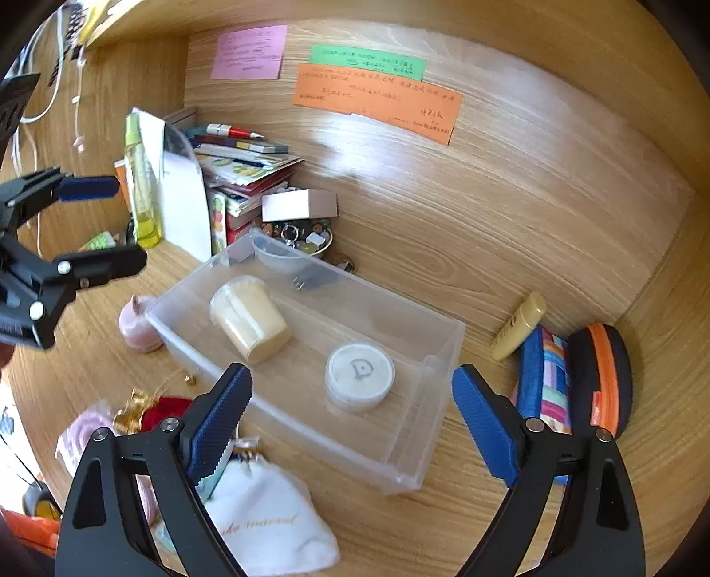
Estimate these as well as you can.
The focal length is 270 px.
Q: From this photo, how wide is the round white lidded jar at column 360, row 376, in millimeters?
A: From the image, the width of the round white lidded jar at column 360, row 376 is estimated at 64 mm.
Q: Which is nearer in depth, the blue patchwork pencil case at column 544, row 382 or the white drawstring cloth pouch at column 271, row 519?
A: Comparing the blue patchwork pencil case at column 544, row 382 with the white drawstring cloth pouch at column 271, row 519, the nearer to the camera is the white drawstring cloth pouch.
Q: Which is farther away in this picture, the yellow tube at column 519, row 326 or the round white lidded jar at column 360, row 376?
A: Of the yellow tube at column 519, row 326 and the round white lidded jar at column 360, row 376, the camera is farther from the yellow tube.
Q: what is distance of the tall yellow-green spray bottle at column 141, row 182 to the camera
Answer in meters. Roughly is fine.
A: The camera is separated from the tall yellow-green spray bottle at column 141, row 182 by 0.29 m.
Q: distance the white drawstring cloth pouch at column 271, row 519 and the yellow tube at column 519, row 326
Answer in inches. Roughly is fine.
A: As the crow flies, the white drawstring cloth pouch at column 271, row 519 to the yellow tube at column 519, row 326 is 12 in.
